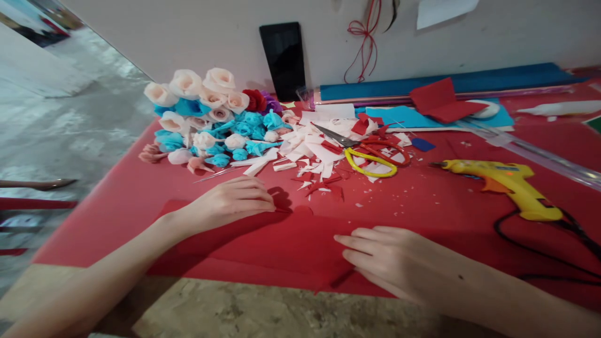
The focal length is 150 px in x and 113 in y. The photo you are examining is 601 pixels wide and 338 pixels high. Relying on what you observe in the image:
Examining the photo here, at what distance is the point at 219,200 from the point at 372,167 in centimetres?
23.6

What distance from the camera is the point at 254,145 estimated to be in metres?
0.278

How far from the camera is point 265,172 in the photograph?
10.92 inches

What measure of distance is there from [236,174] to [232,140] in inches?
3.36

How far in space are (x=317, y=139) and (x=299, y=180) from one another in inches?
4.36

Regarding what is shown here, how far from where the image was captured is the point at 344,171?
26.0 centimetres

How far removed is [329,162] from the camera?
0.869ft

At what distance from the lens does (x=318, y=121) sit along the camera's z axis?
0.326m

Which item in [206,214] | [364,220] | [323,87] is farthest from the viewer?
[323,87]

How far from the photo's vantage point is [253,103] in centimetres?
31.5

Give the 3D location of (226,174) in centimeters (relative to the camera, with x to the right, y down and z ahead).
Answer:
(-14.7, 1.2, 28.0)

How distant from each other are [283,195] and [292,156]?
0.099 meters

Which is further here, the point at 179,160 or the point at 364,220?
the point at 179,160

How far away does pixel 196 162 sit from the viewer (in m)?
0.278

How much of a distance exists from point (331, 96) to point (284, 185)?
0.291 meters

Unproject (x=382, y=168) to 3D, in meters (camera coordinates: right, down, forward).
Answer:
(0.138, -0.004, 0.256)

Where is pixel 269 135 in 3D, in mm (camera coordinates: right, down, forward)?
(-69, -94, 301)

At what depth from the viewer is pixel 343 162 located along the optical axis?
27.1 centimetres

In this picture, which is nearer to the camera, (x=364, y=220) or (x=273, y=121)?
(x=364, y=220)

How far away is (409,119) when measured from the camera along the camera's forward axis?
0.984 feet

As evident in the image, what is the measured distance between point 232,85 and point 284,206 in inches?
11.39

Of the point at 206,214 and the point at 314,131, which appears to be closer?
the point at 206,214

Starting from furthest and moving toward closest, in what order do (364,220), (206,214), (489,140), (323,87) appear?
(323,87), (489,140), (364,220), (206,214)
